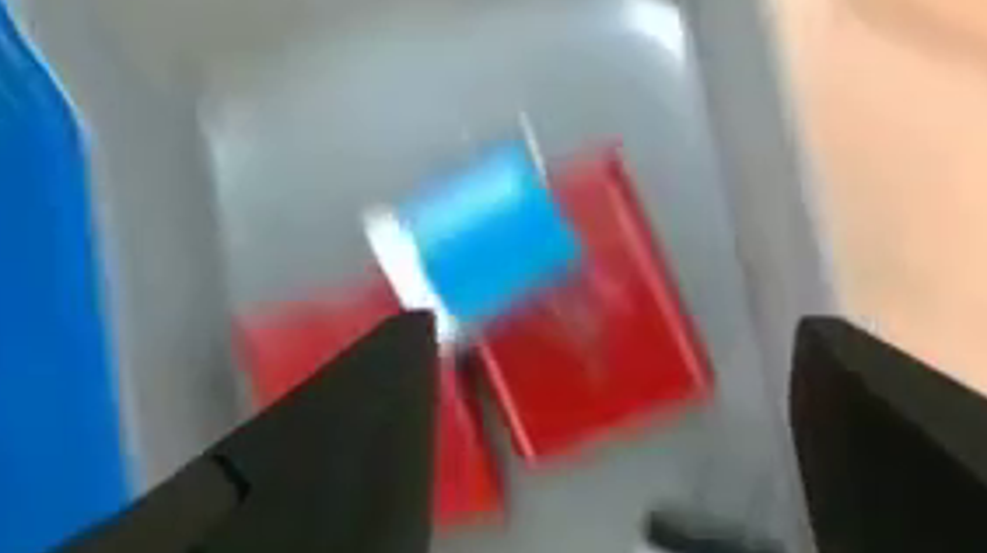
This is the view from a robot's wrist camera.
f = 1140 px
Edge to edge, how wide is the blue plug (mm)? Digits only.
35
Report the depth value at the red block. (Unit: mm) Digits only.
241
